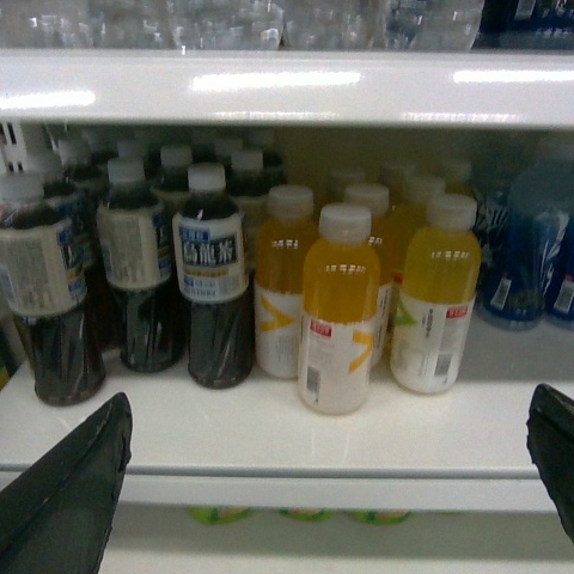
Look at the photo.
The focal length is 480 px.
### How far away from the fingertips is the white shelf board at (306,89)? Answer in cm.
19 centimeters

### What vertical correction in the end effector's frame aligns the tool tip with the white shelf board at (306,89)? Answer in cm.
up 4 centimeters

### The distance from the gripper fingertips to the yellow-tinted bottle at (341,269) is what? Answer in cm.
28 centimeters

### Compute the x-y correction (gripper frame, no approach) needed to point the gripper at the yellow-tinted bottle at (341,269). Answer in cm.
right 3 centimeters / down 10 centimeters

